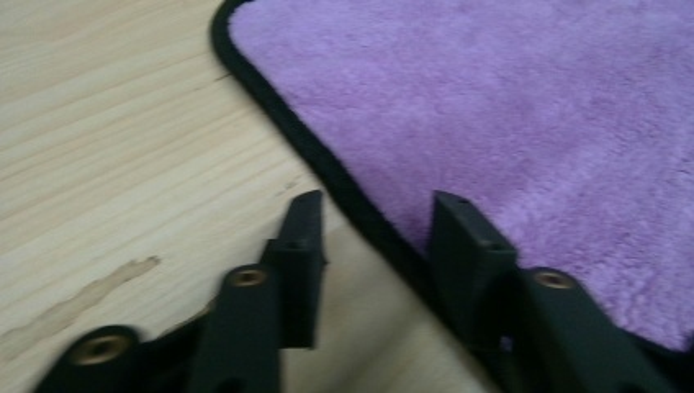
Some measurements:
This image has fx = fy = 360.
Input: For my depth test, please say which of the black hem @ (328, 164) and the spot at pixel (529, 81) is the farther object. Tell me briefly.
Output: The spot at pixel (529, 81) lies farther out.
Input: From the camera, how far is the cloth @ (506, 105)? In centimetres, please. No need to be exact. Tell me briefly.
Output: Roughly 14 cm from the viewpoint.
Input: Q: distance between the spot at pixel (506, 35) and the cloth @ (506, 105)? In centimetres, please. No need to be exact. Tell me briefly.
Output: Somewhere around 4 cm.
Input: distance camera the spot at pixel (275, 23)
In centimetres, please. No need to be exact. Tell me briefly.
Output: Somewhere near 16 cm.
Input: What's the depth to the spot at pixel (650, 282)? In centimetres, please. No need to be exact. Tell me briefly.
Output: I'd say 11 cm.
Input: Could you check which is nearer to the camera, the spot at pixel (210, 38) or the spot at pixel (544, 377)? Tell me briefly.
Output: That's the spot at pixel (544, 377).
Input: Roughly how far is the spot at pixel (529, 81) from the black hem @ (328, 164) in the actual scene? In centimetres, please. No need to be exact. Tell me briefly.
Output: Straight line: 9 cm.
